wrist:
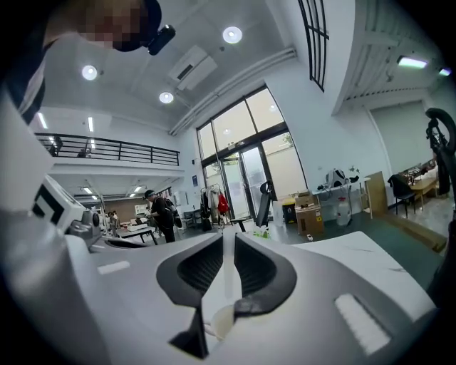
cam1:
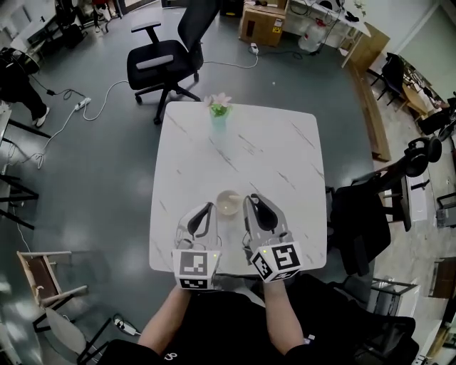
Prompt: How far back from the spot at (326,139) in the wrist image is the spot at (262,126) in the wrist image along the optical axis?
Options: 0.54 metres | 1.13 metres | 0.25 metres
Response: 1.13 metres

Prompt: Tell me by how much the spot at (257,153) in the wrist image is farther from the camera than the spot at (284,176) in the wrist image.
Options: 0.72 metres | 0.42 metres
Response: 0.42 metres

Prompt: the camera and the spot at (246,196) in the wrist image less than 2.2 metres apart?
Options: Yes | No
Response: No

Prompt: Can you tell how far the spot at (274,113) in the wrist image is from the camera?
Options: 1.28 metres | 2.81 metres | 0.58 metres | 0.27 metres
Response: 2.81 metres

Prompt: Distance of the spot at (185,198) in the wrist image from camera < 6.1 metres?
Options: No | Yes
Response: Yes

